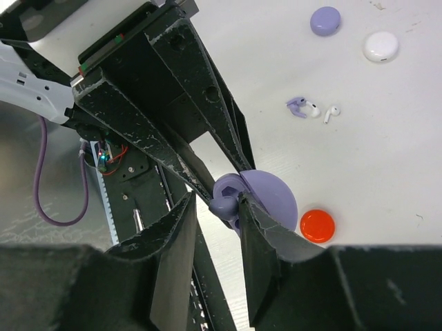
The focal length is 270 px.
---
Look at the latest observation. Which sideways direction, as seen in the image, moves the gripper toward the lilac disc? right
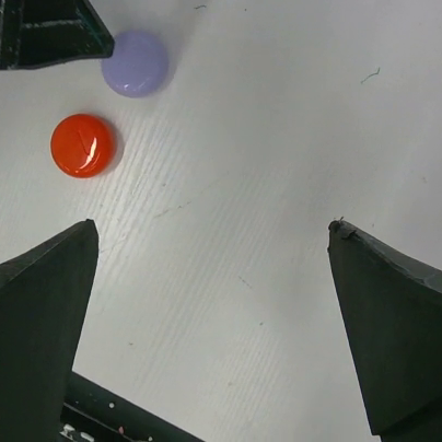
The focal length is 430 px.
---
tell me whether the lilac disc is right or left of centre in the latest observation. left
